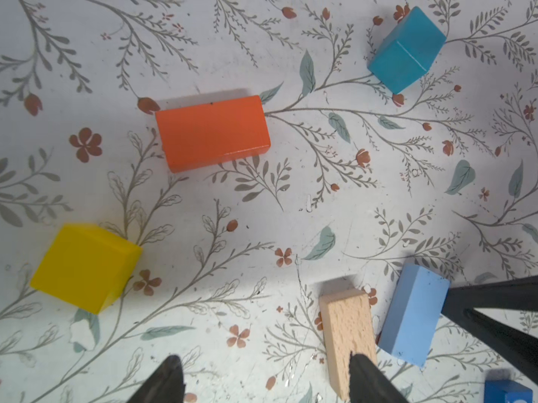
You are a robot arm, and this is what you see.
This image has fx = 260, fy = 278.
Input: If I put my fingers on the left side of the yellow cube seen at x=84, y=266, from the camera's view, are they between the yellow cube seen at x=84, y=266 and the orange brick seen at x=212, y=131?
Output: no
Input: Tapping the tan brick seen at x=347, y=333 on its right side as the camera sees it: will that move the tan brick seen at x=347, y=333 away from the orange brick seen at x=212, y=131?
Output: no
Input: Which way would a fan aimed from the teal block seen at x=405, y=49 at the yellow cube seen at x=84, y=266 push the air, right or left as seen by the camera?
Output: left
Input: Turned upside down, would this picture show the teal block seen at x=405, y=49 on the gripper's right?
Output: no
